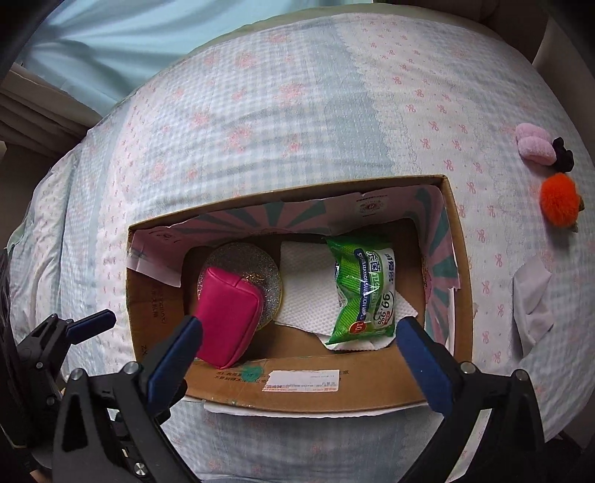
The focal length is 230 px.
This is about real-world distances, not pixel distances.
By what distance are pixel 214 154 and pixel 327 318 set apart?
0.917 ft

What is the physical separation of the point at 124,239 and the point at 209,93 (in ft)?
1.06

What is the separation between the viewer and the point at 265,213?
0.20 m

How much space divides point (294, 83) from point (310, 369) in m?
0.39

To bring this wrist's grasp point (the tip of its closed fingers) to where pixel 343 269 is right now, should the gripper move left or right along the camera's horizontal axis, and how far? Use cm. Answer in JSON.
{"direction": "right", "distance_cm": 4.0}

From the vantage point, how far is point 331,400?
0.15m

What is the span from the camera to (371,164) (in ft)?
0.82

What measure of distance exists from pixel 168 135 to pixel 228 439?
53.5 cm

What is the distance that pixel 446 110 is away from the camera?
0.22 meters

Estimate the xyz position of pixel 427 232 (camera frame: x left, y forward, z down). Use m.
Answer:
(-0.121, 0.189, -0.021)

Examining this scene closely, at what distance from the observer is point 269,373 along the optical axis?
0.20m

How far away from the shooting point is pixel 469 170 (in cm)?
21.5

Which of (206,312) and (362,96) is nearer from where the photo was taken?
(206,312)

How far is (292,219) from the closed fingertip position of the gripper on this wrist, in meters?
0.10

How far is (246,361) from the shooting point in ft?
0.76

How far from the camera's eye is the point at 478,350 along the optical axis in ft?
0.62

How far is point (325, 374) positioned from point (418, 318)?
4.56 inches

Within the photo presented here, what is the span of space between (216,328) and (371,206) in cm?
18.5

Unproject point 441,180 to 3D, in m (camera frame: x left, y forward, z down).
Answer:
(-0.107, 0.140, -0.055)

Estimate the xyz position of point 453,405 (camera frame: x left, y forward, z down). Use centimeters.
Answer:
(-5.2, 5.1, 5.1)

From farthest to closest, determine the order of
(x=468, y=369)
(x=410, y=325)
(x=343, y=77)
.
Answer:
(x=343, y=77) → (x=410, y=325) → (x=468, y=369)

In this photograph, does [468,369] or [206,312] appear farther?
[206,312]

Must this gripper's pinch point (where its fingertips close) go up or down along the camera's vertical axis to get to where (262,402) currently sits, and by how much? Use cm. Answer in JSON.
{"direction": "down", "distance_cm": 8.2}

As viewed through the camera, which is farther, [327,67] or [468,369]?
[327,67]

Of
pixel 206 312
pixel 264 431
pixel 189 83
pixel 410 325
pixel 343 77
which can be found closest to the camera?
pixel 410 325

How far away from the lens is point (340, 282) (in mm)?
207

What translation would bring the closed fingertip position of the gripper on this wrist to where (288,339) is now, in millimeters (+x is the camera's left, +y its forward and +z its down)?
(12, 120, 60)
